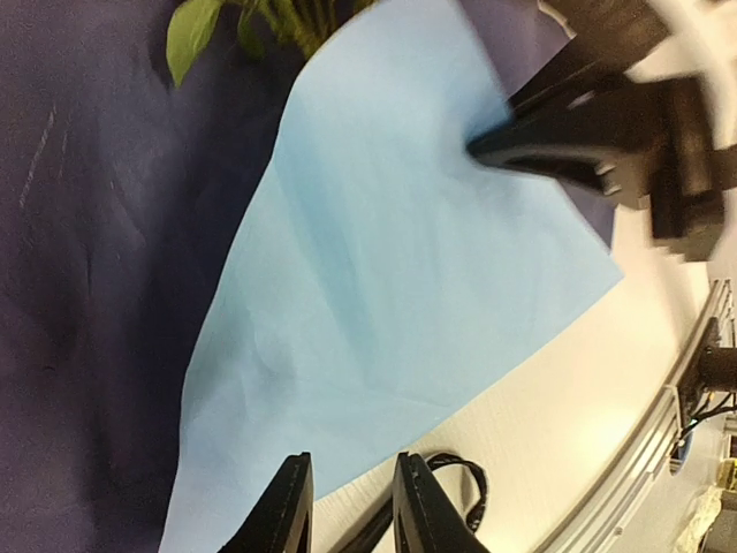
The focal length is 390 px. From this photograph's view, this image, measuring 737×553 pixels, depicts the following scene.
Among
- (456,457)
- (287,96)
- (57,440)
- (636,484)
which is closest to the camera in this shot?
(57,440)

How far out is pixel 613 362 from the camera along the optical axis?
1.007ft

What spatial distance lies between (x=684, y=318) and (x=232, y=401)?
0.553 metres

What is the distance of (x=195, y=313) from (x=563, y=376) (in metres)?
0.265

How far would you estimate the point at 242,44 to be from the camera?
183 mm

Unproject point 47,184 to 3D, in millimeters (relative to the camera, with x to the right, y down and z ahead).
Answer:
(-144, -39, 139)

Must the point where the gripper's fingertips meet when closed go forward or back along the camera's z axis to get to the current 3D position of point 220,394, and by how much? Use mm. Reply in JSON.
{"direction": "forward", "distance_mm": 75}

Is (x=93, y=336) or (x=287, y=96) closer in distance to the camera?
(x=93, y=336)

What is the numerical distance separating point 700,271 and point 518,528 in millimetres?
496

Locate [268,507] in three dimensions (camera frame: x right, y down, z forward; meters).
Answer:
(-0.018, 0.047, 0.067)

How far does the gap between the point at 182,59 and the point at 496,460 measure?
11.87 inches

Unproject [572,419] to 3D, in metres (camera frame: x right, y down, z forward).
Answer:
(0.177, 0.125, 0.276)

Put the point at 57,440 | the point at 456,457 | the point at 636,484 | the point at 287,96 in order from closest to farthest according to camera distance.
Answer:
1. the point at 57,440
2. the point at 287,96
3. the point at 456,457
4. the point at 636,484

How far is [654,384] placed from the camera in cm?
35.1

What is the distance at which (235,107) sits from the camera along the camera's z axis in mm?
180

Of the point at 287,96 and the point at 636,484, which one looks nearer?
the point at 287,96

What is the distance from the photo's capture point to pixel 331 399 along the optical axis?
0.191 m

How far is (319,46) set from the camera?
19.5 centimetres

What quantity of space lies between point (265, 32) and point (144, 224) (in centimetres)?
12.2

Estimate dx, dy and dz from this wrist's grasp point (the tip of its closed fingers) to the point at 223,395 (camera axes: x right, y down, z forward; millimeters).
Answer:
(-63, 7, 76)

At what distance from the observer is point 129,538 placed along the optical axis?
0.458 feet

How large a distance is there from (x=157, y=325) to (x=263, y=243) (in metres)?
0.063

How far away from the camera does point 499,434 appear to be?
238 mm

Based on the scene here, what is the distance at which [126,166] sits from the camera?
0.157m

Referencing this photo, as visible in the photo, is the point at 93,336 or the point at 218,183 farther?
the point at 218,183

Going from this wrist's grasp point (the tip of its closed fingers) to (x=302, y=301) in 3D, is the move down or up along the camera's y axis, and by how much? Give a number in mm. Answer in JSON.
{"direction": "up", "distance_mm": 36}

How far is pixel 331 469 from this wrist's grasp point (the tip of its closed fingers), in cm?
10.9
